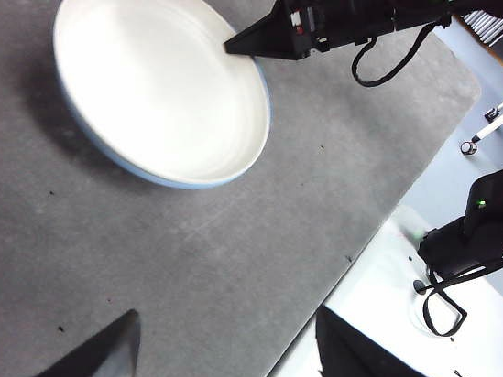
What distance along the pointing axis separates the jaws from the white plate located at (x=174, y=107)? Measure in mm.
332 mm in the pointing direction.
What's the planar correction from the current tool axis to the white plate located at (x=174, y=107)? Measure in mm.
It's 57 mm to the left and 30 mm up.
